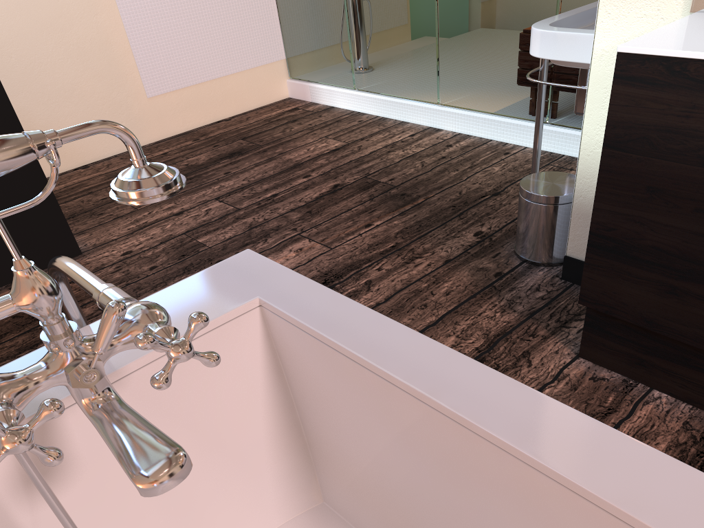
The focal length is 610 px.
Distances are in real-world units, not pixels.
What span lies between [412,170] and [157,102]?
174 centimetres

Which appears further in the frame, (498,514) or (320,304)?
(320,304)

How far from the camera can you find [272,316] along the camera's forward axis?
3.03 feet

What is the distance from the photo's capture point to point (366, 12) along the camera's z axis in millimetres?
3535

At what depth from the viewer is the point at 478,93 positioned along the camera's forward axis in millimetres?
3237

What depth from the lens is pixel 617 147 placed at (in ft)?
4.32

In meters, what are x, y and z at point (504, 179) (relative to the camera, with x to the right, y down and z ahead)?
(0.71, -0.50, 2.82)

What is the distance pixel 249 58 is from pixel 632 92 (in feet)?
10.8

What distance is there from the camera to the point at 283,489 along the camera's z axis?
3.41 ft

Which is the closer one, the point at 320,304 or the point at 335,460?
the point at 320,304

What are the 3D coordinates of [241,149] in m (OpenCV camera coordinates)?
(-0.64, -0.81, 3.53)

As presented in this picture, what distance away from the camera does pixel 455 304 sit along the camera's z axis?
6.63 feet

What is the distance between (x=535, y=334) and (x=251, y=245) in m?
1.22

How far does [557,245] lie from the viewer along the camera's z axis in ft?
6.90

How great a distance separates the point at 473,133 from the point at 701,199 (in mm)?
2214

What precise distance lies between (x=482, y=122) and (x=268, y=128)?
1349 mm

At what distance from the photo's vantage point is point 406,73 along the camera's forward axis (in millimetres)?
3528

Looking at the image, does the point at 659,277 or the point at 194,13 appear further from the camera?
the point at 194,13

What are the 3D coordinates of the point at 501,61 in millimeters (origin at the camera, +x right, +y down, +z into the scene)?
(747, -1134, 3045)

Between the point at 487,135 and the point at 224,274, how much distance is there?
260 centimetres

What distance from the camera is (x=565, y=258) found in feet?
6.64

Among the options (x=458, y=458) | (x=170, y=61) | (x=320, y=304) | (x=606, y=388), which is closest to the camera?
(x=458, y=458)

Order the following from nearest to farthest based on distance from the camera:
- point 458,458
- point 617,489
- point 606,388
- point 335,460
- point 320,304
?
point 617,489 < point 458,458 < point 320,304 < point 335,460 < point 606,388
